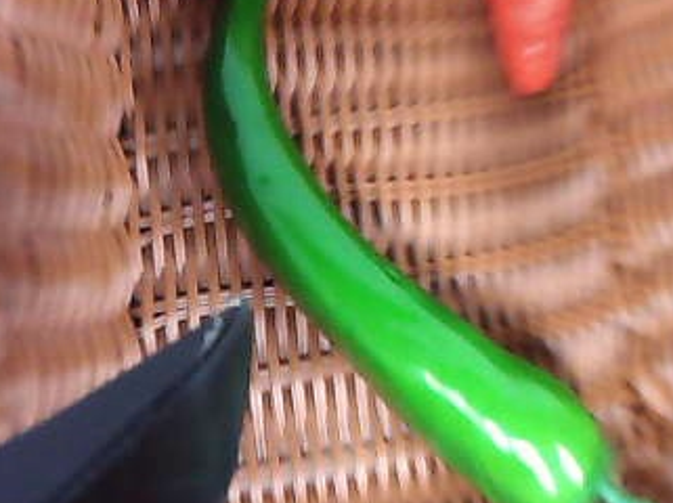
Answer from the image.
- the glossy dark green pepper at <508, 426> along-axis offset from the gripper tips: 75 millimeters
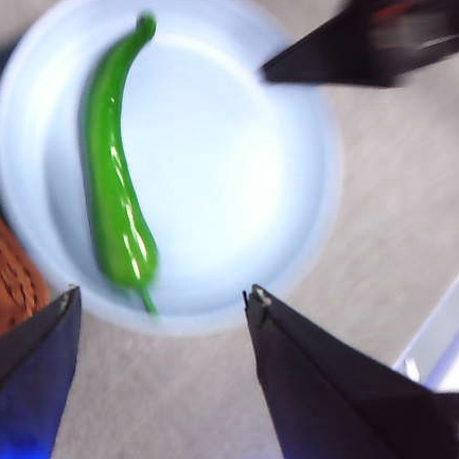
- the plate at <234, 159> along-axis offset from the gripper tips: 263 millimeters
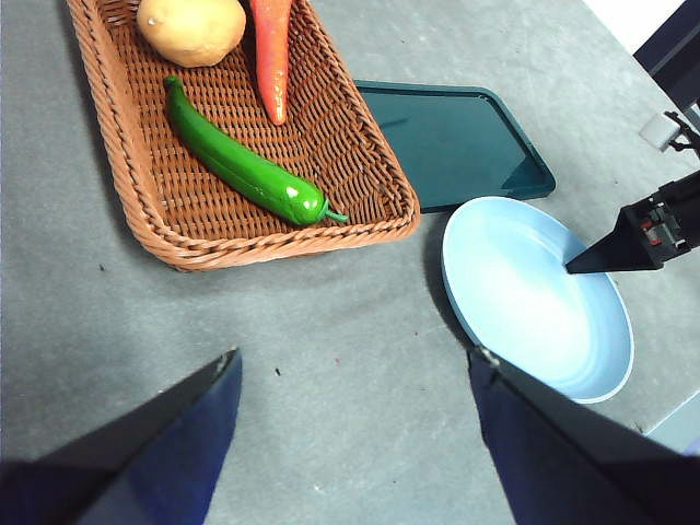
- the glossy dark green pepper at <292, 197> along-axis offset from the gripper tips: 227 millimeters
